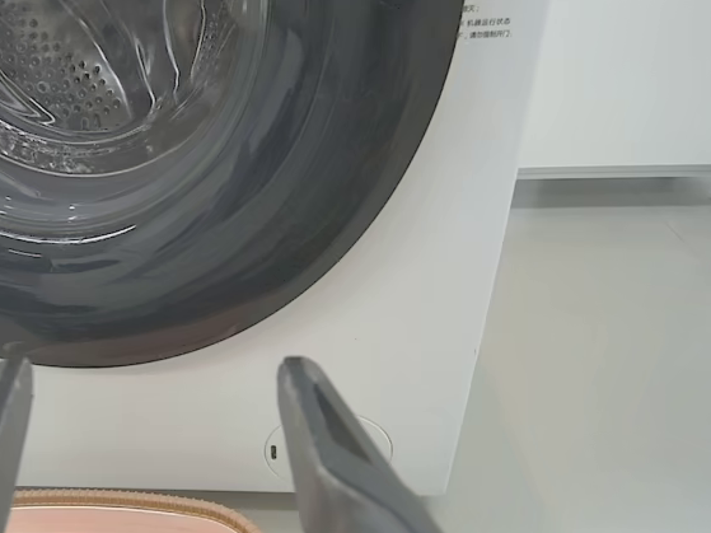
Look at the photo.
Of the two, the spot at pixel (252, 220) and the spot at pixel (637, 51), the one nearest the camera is the spot at pixel (252, 220).
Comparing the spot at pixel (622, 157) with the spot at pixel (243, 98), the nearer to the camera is the spot at pixel (243, 98).
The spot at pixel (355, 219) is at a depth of 41.4 cm.
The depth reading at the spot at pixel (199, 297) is 42.1 cm.
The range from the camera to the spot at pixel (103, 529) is 43.9 cm.
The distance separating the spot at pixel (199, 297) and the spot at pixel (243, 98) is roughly 12.9 cm.
